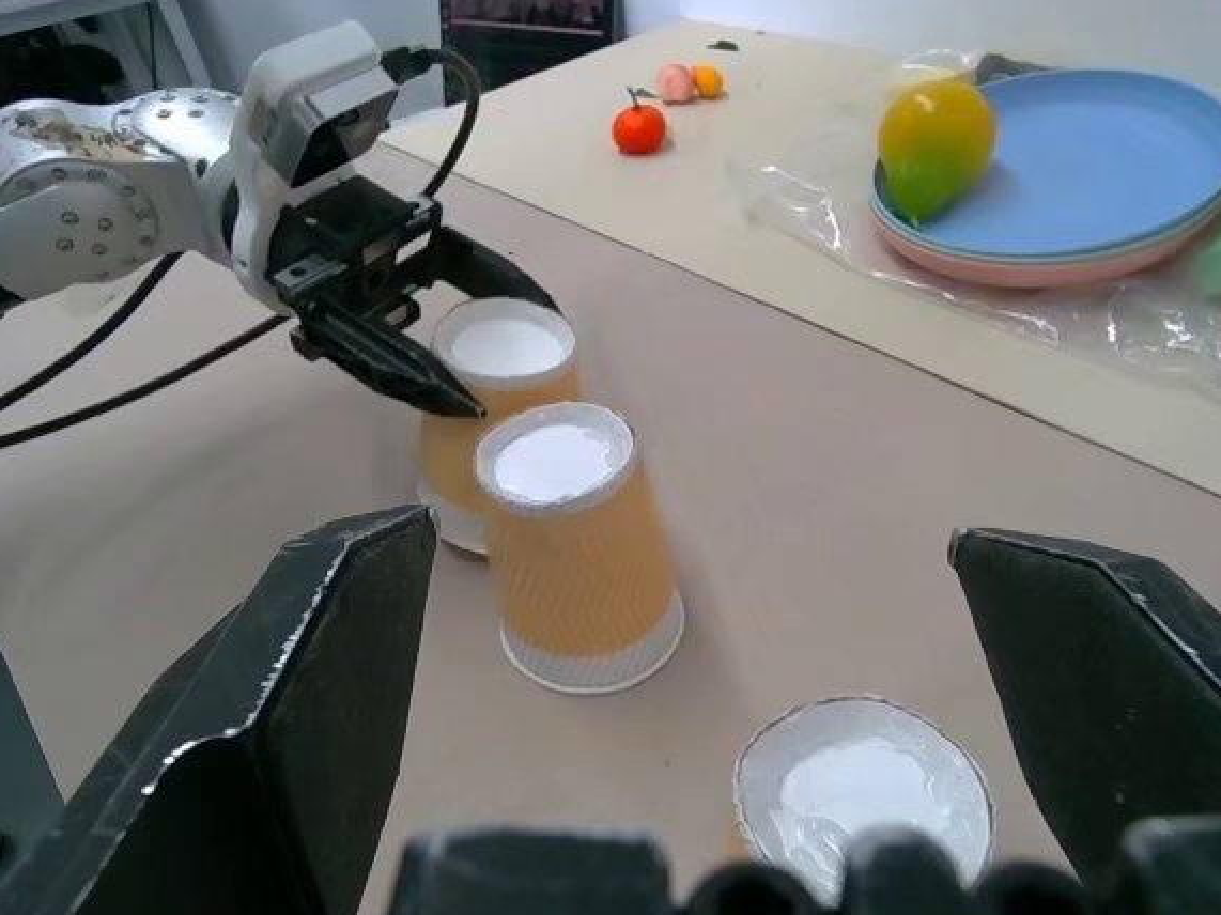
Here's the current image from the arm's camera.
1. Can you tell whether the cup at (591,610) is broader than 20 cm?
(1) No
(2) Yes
1
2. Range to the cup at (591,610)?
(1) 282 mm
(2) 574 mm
1
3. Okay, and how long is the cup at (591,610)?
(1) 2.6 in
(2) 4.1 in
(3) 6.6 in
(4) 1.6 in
2
